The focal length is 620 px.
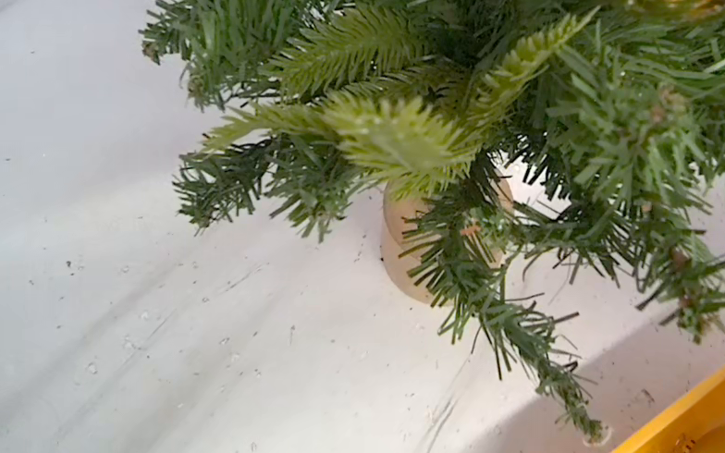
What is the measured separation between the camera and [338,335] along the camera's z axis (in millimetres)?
375

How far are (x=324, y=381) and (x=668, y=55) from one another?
26.2 cm

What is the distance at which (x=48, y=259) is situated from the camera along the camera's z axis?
40.0cm

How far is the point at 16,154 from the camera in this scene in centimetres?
43.2

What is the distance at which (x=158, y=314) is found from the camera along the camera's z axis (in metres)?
0.383

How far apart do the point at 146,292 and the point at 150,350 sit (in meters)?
0.032

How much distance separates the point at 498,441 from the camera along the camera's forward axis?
34.6 centimetres

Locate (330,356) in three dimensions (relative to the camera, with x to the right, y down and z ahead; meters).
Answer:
(-0.014, 0.066, 0.370)

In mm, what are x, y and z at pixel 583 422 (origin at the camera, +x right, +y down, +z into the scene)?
(68, 56, 187)

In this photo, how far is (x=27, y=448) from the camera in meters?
0.355

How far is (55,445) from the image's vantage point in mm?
355

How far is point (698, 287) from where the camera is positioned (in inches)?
5.48

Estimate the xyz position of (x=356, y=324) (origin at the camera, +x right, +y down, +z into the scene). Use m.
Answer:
(0.000, 0.052, 0.378)

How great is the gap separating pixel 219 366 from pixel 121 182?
0.131 m

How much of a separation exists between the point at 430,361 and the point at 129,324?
0.546 feet

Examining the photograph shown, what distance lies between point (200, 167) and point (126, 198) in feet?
0.682

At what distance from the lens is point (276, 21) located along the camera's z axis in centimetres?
21.3
